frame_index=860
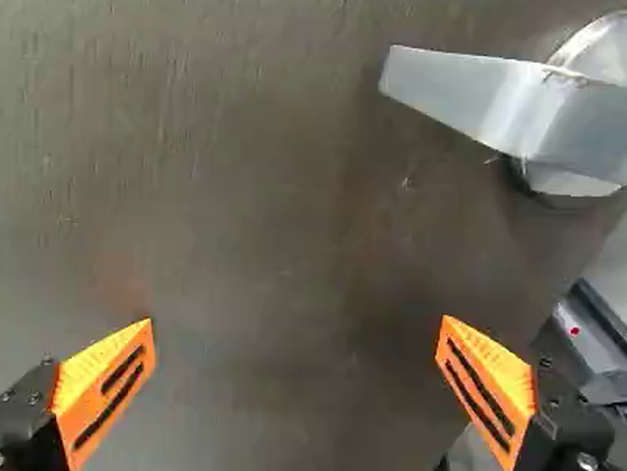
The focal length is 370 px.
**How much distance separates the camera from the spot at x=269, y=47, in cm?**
12.8

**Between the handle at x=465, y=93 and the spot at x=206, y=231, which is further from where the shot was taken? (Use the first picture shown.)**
spot at x=206, y=231

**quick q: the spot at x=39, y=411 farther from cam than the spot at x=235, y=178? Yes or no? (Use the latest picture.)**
No

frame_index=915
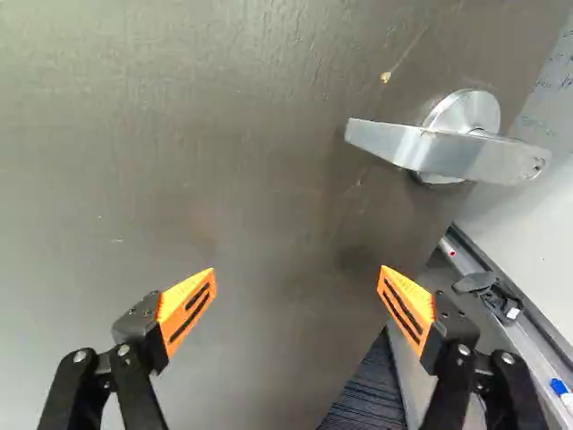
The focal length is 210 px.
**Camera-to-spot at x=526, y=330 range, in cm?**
45.4

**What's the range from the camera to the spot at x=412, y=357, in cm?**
97.5

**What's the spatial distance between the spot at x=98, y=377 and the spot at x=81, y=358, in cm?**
1.2

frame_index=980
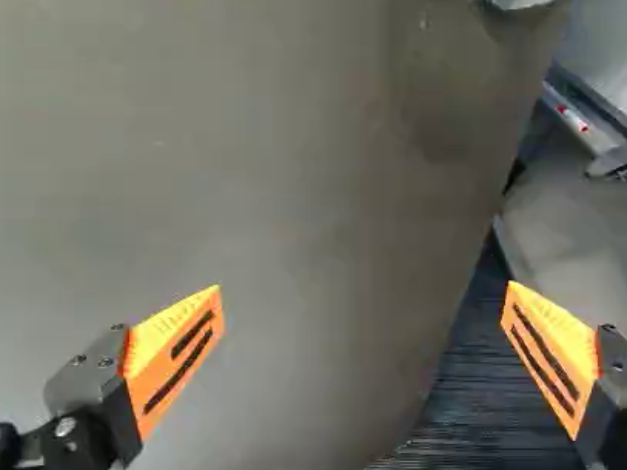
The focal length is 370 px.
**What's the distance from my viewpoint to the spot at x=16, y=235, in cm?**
26.5

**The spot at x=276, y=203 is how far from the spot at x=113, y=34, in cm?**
15.6

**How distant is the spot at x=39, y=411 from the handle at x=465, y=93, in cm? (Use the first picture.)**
15.5

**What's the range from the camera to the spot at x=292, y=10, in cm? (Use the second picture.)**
11.9

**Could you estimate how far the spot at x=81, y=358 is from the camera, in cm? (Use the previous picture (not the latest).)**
9.9

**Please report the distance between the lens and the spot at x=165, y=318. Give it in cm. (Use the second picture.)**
12.0

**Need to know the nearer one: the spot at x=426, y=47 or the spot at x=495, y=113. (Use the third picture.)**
spot at x=426, y=47

